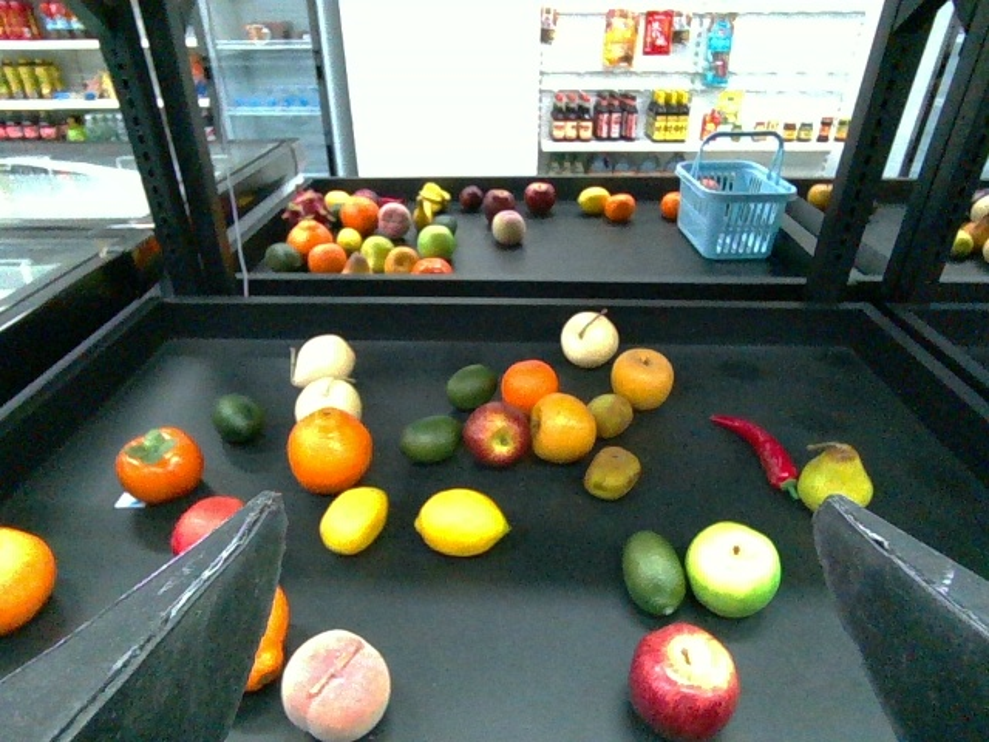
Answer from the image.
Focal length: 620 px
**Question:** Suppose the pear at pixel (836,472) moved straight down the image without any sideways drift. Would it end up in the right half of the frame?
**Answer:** yes

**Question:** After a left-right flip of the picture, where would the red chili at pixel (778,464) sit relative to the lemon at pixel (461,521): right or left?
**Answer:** left

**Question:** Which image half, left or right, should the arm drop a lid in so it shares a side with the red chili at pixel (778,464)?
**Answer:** right

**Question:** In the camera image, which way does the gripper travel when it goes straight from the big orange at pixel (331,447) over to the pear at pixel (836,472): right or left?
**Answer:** right

